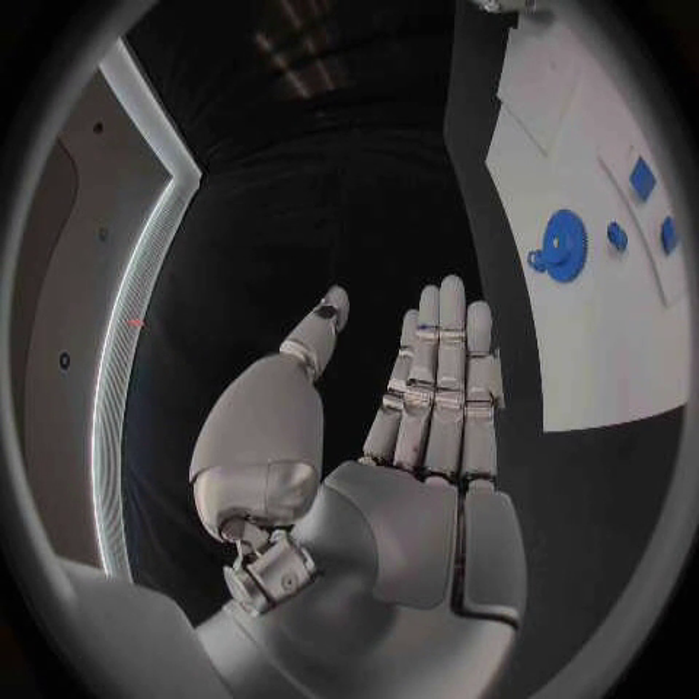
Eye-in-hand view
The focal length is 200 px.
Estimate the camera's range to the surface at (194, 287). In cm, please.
69.6cm.
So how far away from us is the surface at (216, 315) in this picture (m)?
0.604m.
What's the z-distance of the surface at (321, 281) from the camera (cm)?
52.5cm.
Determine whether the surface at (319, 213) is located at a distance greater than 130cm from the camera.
No.
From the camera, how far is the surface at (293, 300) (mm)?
533mm.
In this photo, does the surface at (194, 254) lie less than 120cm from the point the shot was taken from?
Yes.
